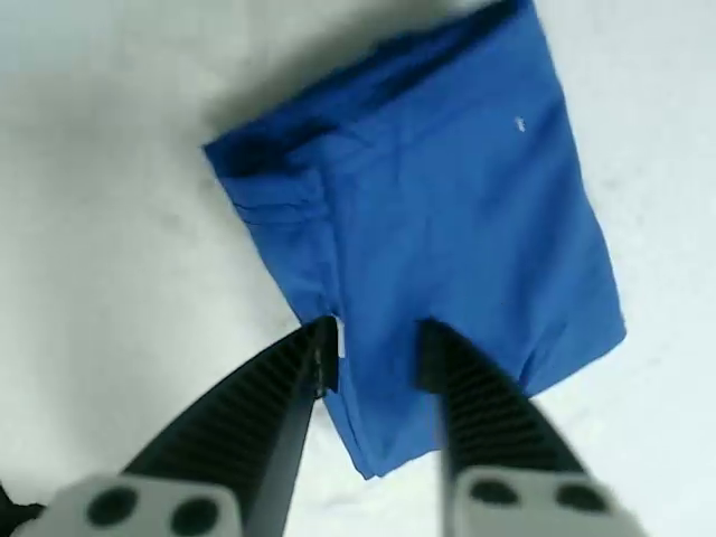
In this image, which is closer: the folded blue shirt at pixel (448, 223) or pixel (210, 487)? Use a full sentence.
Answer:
Checking the folded blue shirt at pixel (448, 223) against pixel (210, 487), the one with less depth is pixel (210, 487).
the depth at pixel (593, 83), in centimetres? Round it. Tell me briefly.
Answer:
Pixel (593, 83) appears at a camera distance of 22 cm.
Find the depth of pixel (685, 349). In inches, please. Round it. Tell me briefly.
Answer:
Pixel (685, 349) has a depth from the camera of 10 in.
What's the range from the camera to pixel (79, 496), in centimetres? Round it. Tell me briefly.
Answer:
Pixel (79, 496) is at a depth of 7 cm.
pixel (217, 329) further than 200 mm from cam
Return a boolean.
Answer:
true
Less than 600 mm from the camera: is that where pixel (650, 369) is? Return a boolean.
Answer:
true
